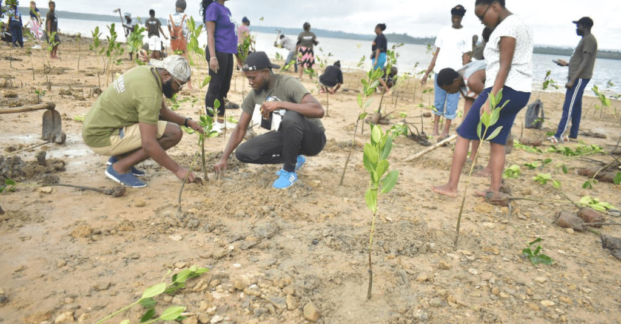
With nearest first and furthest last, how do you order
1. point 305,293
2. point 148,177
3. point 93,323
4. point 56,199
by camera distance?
point 93,323 → point 305,293 → point 56,199 → point 148,177

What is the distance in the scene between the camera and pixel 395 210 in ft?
9.69

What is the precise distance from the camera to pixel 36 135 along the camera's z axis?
4.02 m

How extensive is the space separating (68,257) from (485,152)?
4.51m

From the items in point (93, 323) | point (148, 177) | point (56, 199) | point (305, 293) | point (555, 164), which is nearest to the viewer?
point (93, 323)

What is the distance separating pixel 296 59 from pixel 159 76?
25.7 ft

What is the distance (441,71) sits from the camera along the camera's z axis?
3.56 meters

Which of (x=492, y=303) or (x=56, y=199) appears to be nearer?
(x=492, y=303)

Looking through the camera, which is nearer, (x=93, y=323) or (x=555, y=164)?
(x=93, y=323)

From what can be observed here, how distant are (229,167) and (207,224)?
1159mm

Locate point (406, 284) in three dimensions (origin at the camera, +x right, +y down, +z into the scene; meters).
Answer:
(0.50, 0.64, 1.97)

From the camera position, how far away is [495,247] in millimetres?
2463

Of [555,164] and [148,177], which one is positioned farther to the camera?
[555,164]

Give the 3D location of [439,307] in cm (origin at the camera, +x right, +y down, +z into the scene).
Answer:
(62, 70, 182)

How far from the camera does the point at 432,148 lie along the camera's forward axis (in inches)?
151

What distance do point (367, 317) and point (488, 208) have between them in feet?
5.93

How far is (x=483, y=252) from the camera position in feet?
7.82

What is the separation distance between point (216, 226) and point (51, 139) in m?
2.37

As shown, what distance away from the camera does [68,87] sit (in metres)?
6.54

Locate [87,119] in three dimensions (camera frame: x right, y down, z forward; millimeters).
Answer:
(-1728, -327, 2922)

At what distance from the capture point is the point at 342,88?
993cm

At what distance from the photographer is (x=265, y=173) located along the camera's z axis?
354cm

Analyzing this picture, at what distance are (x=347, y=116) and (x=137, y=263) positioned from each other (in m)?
4.99
